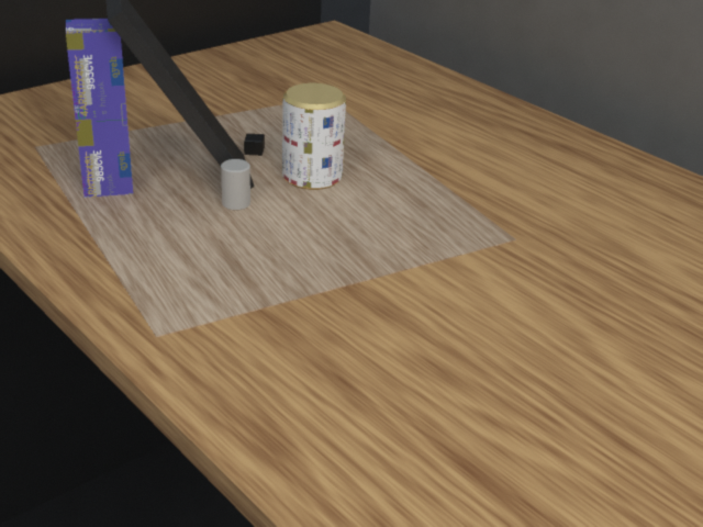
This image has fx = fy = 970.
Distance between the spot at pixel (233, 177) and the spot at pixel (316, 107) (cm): 12.5
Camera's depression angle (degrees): 32
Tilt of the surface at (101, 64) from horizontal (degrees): 90
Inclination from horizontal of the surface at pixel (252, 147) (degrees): 89
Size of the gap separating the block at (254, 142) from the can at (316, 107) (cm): 4.8
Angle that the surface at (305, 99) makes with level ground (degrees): 2
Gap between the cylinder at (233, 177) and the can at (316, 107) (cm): 6.1
